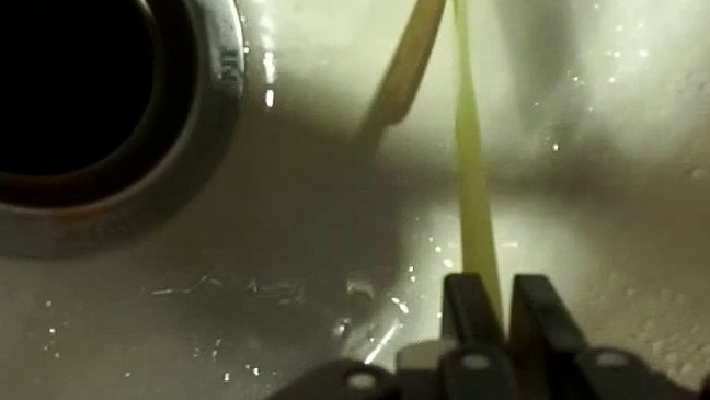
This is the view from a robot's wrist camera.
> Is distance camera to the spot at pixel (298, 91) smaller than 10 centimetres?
no
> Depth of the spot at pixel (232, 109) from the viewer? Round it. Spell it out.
twenty-five centimetres
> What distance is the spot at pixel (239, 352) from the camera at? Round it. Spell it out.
twenty-six centimetres
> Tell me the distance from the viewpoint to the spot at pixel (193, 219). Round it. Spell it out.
twenty-five centimetres
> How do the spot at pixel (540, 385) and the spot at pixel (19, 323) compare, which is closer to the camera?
the spot at pixel (540, 385)
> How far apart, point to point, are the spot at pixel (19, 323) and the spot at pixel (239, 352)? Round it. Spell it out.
seven centimetres
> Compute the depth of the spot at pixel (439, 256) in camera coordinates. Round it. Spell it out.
twenty-nine centimetres
